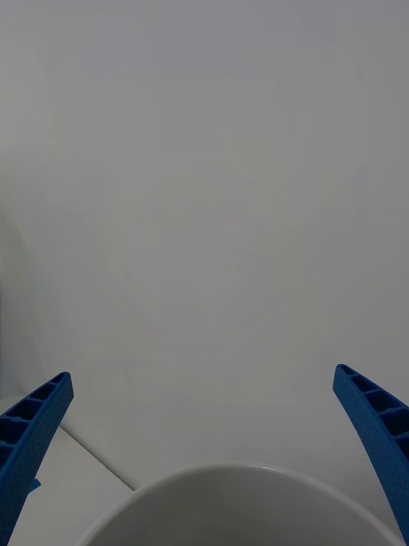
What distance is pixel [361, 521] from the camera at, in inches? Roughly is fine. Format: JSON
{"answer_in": 8}
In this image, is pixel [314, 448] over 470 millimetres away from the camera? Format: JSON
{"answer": false}
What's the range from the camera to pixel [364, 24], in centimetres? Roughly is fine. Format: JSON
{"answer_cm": 20}
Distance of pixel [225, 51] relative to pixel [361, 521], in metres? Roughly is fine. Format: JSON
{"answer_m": 0.33}
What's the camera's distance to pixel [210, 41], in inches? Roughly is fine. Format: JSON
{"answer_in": 10}
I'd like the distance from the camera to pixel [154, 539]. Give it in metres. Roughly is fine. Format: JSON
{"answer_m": 0.24}
